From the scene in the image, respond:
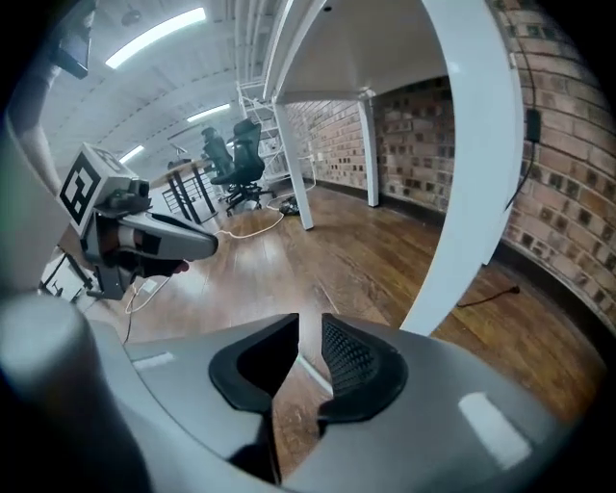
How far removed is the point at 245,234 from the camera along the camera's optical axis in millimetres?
990

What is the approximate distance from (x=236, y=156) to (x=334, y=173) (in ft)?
3.512

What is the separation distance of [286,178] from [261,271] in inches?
91.60

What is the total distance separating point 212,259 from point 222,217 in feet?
3.387

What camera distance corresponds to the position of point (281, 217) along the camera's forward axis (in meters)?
1.130

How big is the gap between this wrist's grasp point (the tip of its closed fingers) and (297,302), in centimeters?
36.3

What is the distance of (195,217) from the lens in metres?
1.632

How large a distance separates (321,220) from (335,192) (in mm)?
682

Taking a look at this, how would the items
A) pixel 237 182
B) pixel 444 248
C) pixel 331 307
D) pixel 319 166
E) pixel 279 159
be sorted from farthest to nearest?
pixel 279 159, pixel 319 166, pixel 237 182, pixel 331 307, pixel 444 248

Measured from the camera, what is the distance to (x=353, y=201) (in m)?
1.106

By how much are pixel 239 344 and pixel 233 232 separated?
3.878 ft

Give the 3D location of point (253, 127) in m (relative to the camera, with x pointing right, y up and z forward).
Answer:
(-0.698, 1.419, 1.444)

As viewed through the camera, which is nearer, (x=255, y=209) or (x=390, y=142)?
(x=390, y=142)

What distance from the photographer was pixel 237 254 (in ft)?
2.537

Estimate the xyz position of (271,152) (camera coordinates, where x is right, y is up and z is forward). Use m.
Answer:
(-0.689, 1.618, 2.316)

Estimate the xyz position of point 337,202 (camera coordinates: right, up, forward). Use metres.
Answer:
(0.222, 0.332, 1.164)

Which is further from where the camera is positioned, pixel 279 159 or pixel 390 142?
pixel 279 159

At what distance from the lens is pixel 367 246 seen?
611 millimetres

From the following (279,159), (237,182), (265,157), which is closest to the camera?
(237,182)

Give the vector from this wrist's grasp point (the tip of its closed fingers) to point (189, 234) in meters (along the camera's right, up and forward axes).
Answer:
(-0.116, 0.062, 0.015)

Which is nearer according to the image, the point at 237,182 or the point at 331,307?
the point at 331,307

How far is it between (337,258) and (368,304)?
0.238 m

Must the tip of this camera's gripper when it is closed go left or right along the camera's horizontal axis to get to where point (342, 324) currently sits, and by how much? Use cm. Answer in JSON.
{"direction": "right", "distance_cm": 2.7}

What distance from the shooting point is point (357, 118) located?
77.9cm

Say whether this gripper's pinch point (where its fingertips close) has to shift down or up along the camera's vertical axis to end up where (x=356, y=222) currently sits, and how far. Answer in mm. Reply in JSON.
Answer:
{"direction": "up", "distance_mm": 168}

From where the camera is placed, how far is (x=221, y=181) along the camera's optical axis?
1.325 meters

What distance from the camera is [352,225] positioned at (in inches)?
30.96
